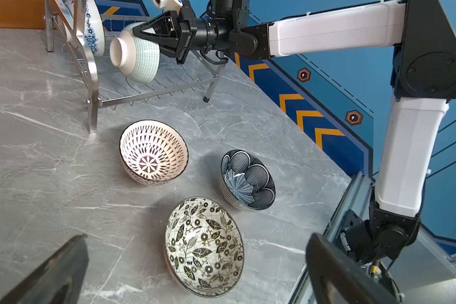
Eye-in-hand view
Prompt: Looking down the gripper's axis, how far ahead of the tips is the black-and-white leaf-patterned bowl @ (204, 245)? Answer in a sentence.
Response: To be level with the black-and-white leaf-patterned bowl @ (204, 245), the gripper must still advance 0.163 meters.

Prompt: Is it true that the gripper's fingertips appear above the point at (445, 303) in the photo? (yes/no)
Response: Yes.

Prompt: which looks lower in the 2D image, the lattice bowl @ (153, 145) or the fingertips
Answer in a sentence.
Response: In the 2D image, the fingertips appear lower than the lattice bowl @ (153, 145).

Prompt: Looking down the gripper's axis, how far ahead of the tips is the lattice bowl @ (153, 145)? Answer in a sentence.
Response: To be level with the lattice bowl @ (153, 145), the gripper must still advance 0.285 meters.

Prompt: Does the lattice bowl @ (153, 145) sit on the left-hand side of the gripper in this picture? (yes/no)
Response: Yes.

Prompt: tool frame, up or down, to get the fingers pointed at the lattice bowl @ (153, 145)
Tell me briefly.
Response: It's down in the gripper's frame.

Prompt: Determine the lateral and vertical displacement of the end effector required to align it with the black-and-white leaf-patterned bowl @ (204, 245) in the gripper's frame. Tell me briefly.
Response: Go 0.009 meters right and 0.229 meters down.

